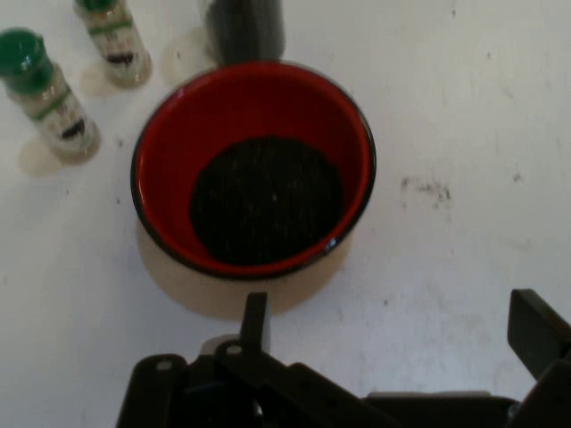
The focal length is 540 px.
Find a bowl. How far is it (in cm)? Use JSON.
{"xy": [169, 161], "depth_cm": 37.3}
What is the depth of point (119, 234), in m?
0.396
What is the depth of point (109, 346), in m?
0.362
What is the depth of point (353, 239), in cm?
37.7
